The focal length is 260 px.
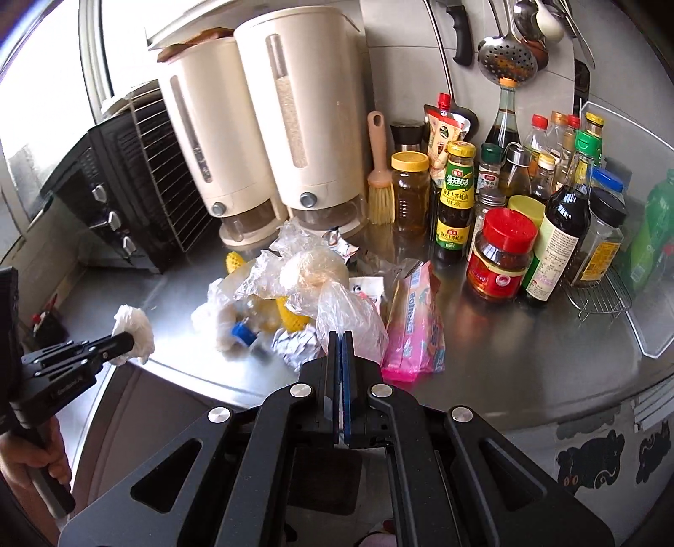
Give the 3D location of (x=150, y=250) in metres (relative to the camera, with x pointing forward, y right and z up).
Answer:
(0.434, -0.385, 0.054)

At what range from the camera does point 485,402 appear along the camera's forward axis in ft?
0.734

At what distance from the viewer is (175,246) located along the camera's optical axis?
1.648ft

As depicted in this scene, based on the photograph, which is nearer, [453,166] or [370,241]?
[453,166]

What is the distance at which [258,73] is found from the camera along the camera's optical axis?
0.262 meters

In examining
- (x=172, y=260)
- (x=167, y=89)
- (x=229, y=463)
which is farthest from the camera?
(x=172, y=260)

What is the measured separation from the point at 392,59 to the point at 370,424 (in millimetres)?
527

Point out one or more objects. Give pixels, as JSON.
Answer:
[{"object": "clear plastic bag", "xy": [312, 274]}]

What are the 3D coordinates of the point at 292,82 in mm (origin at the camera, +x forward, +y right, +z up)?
(264, -57, 251)

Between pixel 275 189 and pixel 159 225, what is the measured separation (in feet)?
0.873

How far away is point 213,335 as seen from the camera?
0.299m

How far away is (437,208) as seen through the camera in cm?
36.8

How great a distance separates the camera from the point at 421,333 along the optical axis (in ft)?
0.894

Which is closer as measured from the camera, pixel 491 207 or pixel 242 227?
pixel 491 207

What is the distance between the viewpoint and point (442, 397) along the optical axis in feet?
0.787

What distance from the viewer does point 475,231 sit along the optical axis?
33.6 centimetres

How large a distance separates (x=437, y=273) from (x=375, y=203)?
0.567 ft

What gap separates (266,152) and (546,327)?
503 mm
